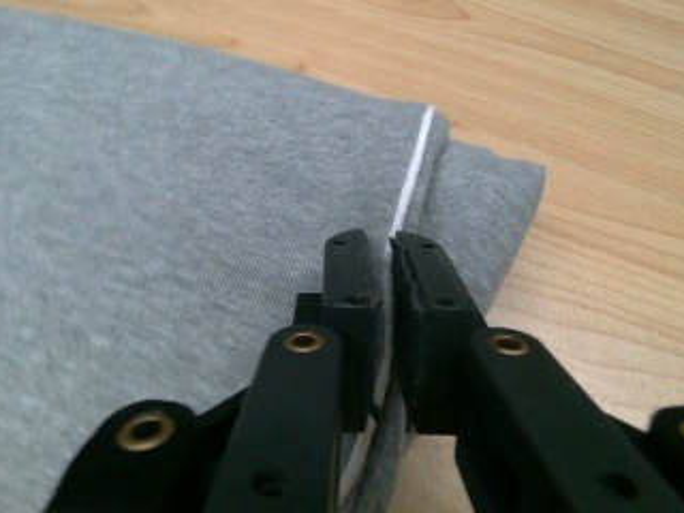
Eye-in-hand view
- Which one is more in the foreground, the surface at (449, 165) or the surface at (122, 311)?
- The surface at (122, 311), by the look of it.
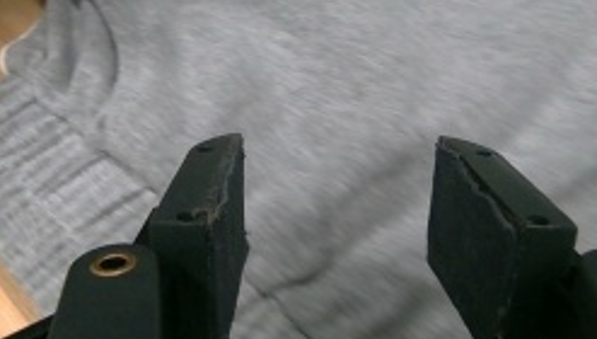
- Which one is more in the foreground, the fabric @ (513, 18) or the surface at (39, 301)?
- The surface at (39, 301), by the look of it.
